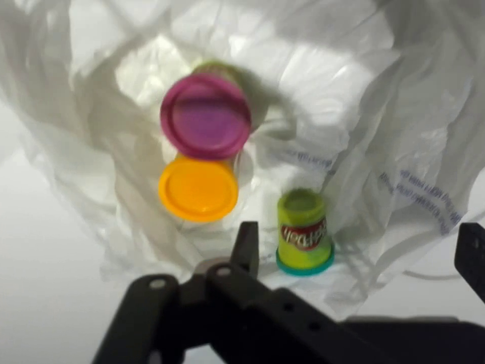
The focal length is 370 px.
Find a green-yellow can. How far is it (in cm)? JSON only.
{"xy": [304, 234], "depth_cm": 29.4}
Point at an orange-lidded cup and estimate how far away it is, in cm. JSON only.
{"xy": [199, 189], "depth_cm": 24.0}
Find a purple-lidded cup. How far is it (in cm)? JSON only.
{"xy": [206, 116], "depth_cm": 21.1}
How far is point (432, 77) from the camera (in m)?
0.225
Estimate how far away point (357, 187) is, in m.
0.284
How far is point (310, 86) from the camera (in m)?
0.254
